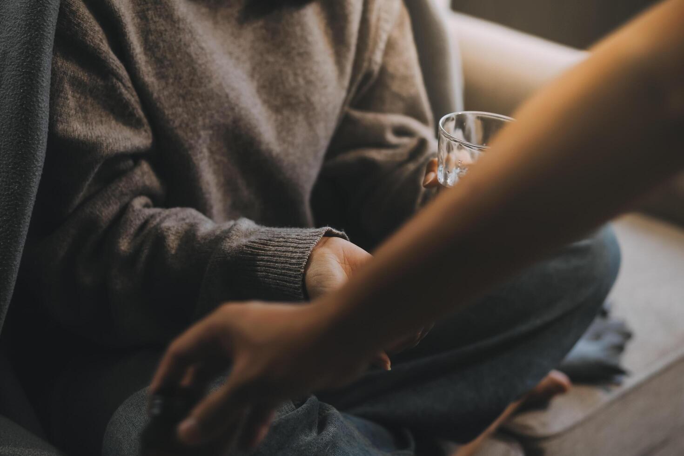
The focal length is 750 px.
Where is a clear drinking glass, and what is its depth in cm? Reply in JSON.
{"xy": [464, 141], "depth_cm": 75.8}
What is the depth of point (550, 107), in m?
0.484
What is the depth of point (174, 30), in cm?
90.6
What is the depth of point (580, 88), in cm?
48.0
